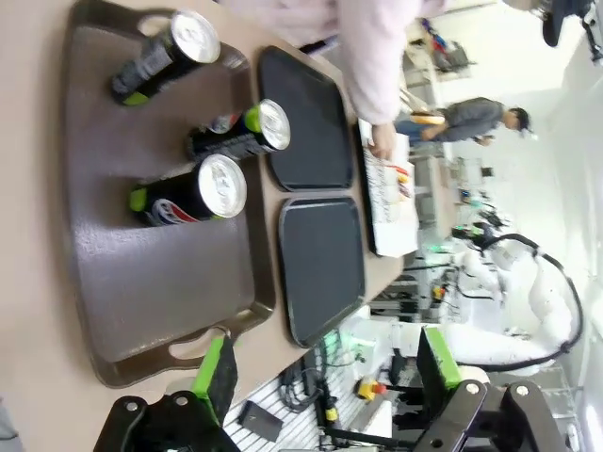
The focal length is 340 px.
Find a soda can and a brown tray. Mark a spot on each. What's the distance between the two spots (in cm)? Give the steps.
Soda can: pixel (260, 131), depth: about 33.2 cm
Brown tray: pixel (155, 286), depth: about 36.9 cm
Offset in the image plane: about 20.7 cm
Depth offset = 36.9 - 33.2 = 3.7 cm
Total distance = sqrt(offset in the image plane^2 + depth offset^2) = sqrt(20.7^2 + 3.7^2) = 21.0 cm
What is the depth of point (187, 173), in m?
0.279
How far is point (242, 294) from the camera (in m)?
0.511
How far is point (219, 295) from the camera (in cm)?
46.7
